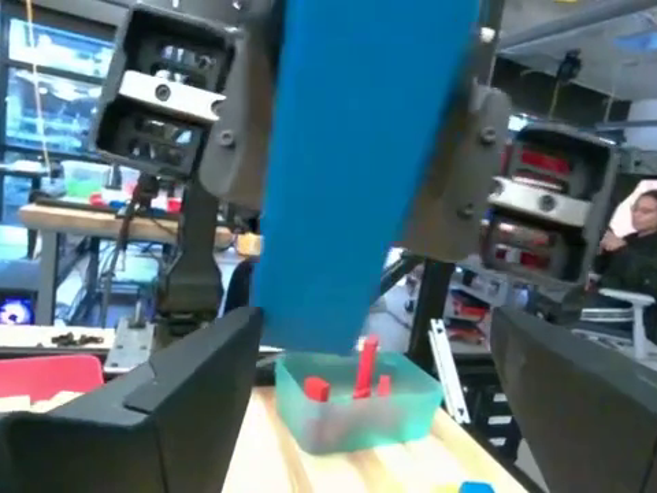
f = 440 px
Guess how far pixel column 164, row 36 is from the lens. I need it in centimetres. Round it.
17

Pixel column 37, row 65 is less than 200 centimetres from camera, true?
No.

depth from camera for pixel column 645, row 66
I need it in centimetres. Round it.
452

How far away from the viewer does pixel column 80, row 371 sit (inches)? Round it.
18

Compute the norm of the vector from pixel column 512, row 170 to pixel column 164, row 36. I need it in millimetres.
144

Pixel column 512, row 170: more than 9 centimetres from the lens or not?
Yes.

